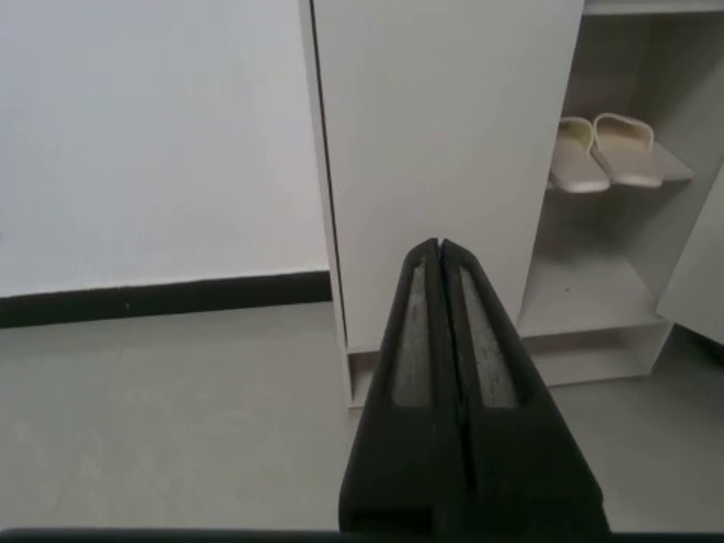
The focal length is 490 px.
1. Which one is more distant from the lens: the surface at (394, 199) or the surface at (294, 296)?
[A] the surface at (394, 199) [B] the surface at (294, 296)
[B] the surface at (294, 296)
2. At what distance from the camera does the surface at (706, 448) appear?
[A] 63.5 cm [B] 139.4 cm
[A] 63.5 cm
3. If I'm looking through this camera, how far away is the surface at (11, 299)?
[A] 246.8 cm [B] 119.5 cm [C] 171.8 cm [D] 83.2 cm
[D] 83.2 cm
